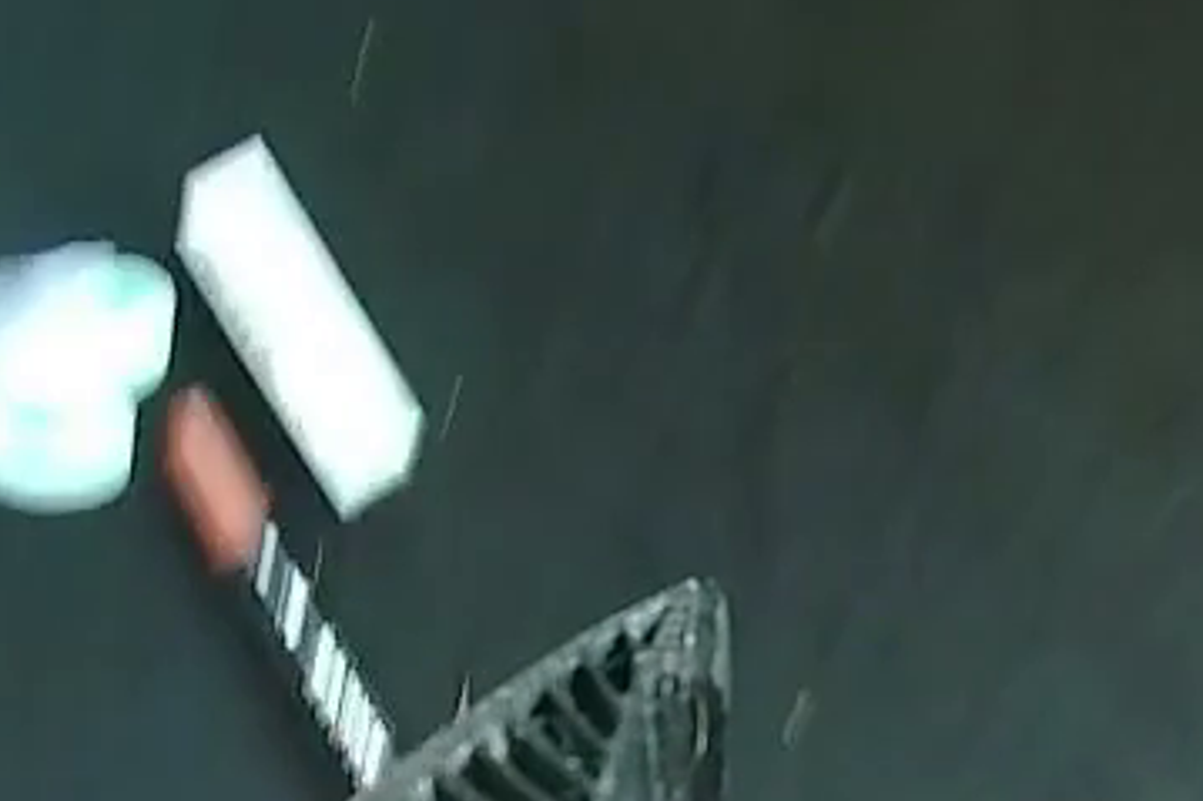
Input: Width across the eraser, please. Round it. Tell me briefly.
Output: 1 inch wide.
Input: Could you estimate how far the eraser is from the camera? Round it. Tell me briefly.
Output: About 12 inches.
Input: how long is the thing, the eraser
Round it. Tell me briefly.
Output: I'd guess 3 inches.
